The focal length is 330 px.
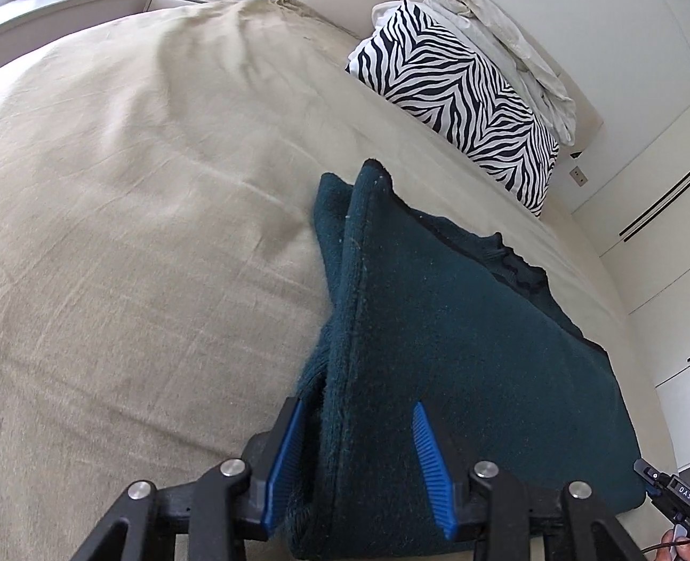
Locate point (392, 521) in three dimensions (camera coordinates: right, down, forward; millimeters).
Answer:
(18, 91, 99)

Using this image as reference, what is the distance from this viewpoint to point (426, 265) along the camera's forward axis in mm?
208

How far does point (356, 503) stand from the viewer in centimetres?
9.7

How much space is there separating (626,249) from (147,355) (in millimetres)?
2389

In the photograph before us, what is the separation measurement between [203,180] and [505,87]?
0.790m

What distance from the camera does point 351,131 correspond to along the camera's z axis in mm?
340

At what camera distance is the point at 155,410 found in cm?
9.5

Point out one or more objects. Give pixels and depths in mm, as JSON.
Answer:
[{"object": "dark teal knitted garment", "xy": [465, 358], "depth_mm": 170}, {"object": "beige bed", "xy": [92, 219], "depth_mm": 119}, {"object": "zebra-striped pillow", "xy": [455, 96], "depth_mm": 608}]

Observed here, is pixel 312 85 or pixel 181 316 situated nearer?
pixel 181 316

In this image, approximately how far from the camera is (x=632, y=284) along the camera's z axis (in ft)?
4.732

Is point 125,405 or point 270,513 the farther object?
point 125,405

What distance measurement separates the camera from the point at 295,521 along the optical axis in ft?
0.291

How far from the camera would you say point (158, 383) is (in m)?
0.101

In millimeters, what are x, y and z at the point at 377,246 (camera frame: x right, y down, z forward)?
(18, -19, 185)

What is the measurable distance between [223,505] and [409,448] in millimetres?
87

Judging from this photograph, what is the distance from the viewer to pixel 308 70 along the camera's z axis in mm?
431

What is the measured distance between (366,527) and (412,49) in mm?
766

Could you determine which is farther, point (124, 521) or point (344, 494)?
point (344, 494)
